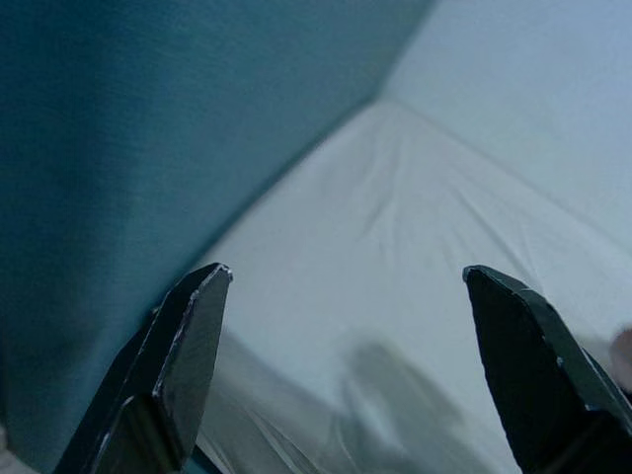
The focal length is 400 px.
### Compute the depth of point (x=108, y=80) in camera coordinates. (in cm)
16.0

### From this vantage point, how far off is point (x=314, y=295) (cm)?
39.2

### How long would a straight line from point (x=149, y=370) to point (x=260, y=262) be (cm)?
33.5

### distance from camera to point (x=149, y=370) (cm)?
6.9

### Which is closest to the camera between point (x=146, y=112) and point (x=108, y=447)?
point (x=108, y=447)

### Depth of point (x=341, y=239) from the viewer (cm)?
48.9

